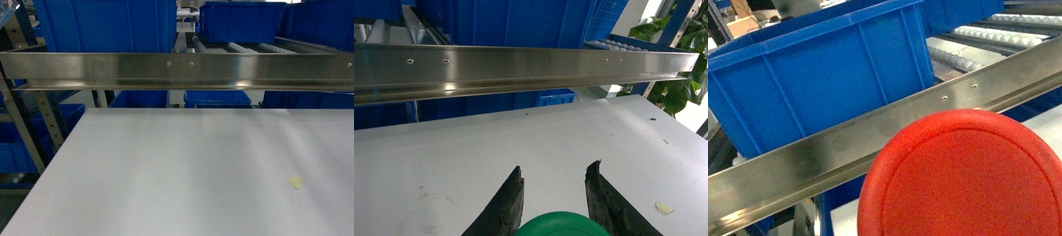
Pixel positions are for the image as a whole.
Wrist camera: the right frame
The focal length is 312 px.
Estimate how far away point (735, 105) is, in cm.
43.6
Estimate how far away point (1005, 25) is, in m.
0.970
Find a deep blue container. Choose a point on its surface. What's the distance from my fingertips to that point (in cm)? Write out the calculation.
Where the fingertips would meet: pixel (955, 176), depth: about 10.0 cm
Deep blue container: pixel (822, 76), depth: about 46.0 cm
Forward = object depth - fingertip depth = 46.0 - 10.0 = 36.0 cm
Right of the fingertips: about -16.6 cm
Down from the fingertips: about -6.6 cm
Straight-line distance = sqrt(forward^2 + right^2 + down^2) = sqrt(36.0^2 + (-16.6)^2 + (-6.6)^2) = 40.2 cm
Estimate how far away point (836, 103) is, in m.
0.483
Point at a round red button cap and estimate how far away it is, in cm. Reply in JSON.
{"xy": [971, 200], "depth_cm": 7.0}
